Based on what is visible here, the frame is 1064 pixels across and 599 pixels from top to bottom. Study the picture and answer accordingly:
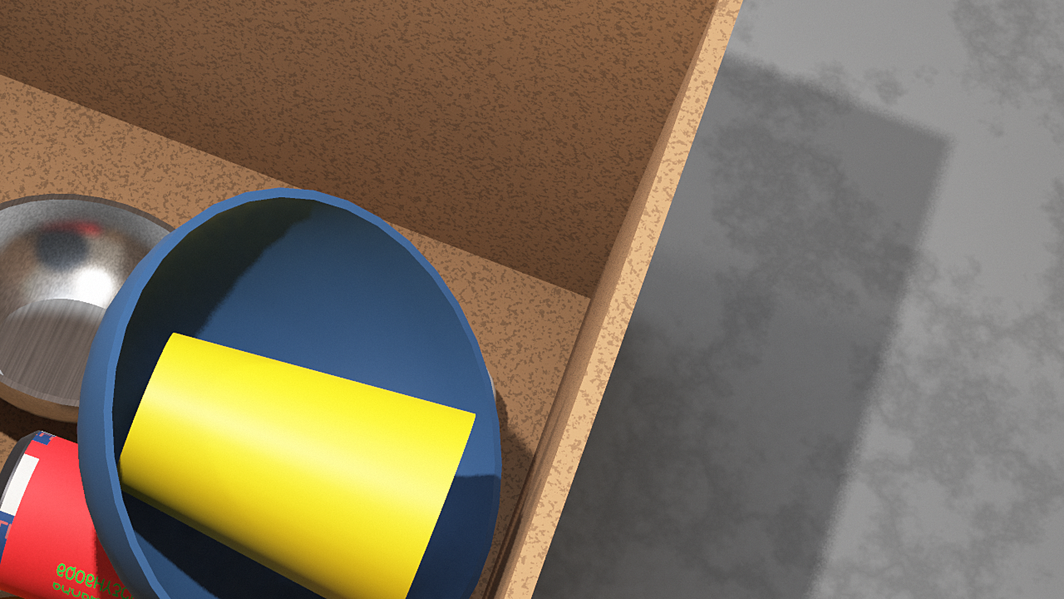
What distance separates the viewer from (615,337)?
1.09m

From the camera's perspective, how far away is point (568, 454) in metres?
1.07

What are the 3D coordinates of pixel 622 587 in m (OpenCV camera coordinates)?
(0.032, 0.103, 1.302)

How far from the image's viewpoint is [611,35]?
1.22m

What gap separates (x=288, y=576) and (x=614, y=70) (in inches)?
8.97

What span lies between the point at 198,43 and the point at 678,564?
253mm

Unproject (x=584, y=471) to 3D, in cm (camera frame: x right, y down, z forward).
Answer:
(1.9, 6.2, 132.2)

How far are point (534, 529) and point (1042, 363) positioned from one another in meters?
0.38

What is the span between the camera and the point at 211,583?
114.5cm

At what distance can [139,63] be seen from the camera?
1.32 metres

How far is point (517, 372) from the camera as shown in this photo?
4.373 feet

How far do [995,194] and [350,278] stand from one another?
1.131 ft

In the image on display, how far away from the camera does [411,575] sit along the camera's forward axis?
1083mm

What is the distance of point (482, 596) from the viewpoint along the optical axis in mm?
1287

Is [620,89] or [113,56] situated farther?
[113,56]

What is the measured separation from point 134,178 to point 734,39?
9.76 inches

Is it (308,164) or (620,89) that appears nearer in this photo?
(620,89)

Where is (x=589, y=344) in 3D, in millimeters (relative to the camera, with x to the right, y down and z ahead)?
(18, 14, 1152)

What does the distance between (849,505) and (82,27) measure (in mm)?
328

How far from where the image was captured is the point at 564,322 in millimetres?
1347
